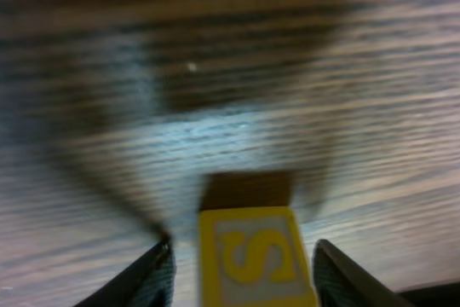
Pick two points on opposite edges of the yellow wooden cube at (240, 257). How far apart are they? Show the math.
True span ~ 2.9 cm
Opposite edges: (201, 258), (304, 256)
Span in the image = sqrt((304 - 201)**2 + (258 - 256)**2) = 103 px
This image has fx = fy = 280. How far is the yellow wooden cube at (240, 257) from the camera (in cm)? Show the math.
Depth = focal length * true span / span in the image = 280 * 2.9 / 103 = 7.9 cm
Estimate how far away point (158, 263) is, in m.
0.078
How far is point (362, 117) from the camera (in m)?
0.061
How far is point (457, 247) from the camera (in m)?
0.158
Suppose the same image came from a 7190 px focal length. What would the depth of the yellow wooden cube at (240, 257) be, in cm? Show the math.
Depth = focal length * true span / span in the image = 7190 * 2.9 / 103 = 202.4 cm
